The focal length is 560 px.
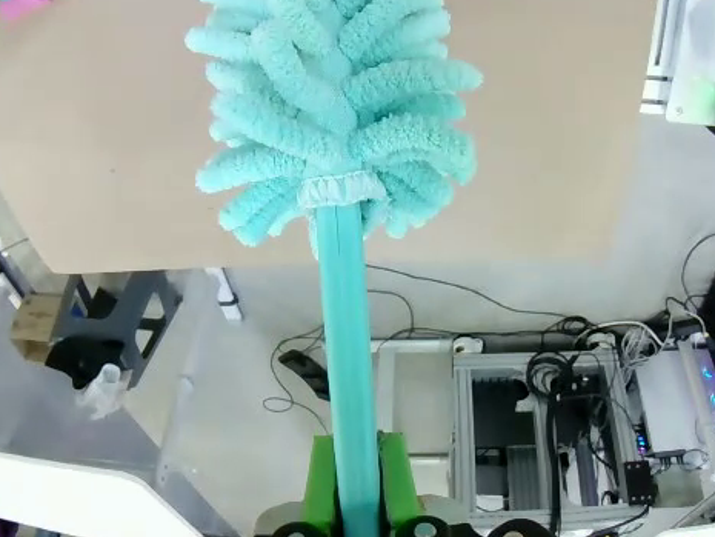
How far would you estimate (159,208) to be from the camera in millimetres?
505

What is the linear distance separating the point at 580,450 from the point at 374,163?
1.99m

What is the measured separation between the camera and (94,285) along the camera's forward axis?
186.5 cm

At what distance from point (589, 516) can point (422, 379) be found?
35.65 inches

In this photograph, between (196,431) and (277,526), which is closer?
(277,526)

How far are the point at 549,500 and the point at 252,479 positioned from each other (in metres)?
2.16

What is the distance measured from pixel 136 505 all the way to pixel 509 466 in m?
1.48

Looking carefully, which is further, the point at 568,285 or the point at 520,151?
the point at 568,285

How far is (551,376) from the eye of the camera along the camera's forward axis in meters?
1.86

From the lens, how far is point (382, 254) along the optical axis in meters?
0.53

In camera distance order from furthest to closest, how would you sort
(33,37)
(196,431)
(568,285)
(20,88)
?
(196,431) → (568,285) → (20,88) → (33,37)

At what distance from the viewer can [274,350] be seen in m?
2.21

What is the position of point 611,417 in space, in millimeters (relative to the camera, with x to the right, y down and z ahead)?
(874, 495, 1730)

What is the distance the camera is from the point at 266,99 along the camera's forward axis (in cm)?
10.7

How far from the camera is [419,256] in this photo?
0.53 metres

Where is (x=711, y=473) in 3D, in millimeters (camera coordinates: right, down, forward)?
(1204, 660, 1528)

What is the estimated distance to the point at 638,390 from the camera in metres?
1.84

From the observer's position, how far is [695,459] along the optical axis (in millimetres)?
1666

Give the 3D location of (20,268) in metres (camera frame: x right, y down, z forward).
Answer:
(-1.312, -0.018, 1.910)

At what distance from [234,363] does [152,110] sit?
1982 millimetres

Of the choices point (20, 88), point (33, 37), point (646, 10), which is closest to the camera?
point (646, 10)

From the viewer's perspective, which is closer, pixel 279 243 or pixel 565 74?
pixel 565 74

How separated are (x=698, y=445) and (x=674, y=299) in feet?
1.74
